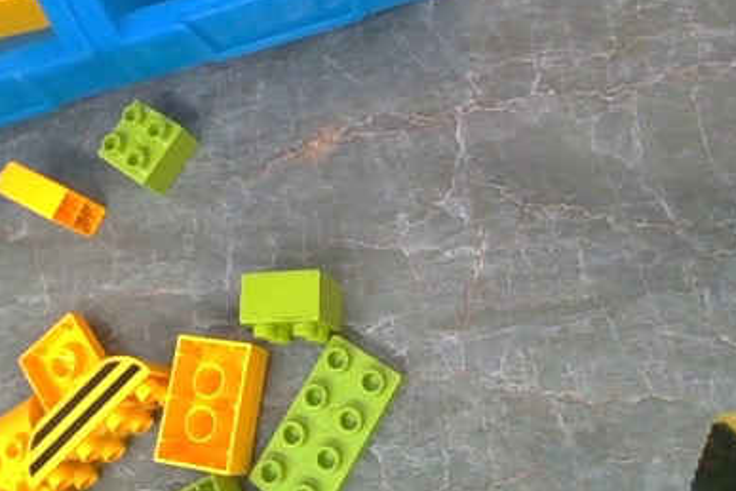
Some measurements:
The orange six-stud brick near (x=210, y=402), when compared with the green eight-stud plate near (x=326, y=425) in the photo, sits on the left.
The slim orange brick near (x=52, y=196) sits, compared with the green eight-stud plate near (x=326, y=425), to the left in the photo.
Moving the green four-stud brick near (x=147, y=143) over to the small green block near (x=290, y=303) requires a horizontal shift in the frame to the right.
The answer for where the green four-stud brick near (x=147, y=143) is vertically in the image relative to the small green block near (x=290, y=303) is up.
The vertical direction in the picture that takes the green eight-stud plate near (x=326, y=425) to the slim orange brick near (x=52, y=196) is up.
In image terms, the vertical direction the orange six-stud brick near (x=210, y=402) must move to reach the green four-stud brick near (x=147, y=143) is up.
